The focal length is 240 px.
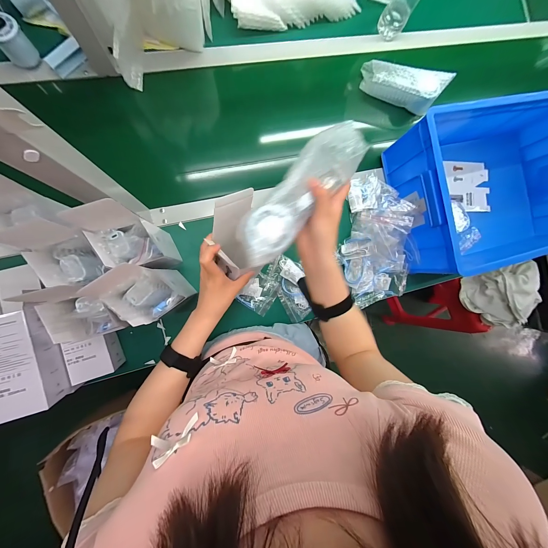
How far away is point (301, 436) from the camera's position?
20.0 centimetres

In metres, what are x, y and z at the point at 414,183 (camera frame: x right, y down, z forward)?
(0.326, -0.209, 0.545)

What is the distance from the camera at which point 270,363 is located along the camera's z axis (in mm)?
337

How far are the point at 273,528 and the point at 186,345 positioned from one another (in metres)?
0.264

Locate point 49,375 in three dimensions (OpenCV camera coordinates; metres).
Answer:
(-0.368, 0.167, 0.387)

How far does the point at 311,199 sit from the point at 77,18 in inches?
20.59

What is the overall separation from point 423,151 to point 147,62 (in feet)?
2.070

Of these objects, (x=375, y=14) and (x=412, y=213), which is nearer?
(x=412, y=213)

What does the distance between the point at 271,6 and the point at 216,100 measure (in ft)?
1.026

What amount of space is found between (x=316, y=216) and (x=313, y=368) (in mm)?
187

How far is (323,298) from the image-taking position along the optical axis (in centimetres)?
35.2

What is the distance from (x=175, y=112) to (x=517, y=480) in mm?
935

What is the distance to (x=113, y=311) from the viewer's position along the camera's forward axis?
0.334 meters

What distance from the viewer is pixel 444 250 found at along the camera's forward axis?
0.504 m

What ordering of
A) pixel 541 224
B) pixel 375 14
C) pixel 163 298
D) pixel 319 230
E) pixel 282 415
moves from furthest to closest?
pixel 541 224
pixel 375 14
pixel 163 298
pixel 319 230
pixel 282 415

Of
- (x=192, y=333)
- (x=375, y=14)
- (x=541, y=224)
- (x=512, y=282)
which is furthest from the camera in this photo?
(x=512, y=282)

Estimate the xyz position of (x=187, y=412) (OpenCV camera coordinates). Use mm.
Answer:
(-84, 136, 231)

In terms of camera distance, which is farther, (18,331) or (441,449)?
(18,331)

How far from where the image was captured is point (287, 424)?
21.1cm

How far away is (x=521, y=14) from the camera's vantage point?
71.5cm

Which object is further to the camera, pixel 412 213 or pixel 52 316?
pixel 412 213

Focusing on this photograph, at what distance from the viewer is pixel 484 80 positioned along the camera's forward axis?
3.278 feet

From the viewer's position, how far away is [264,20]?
53.9 cm
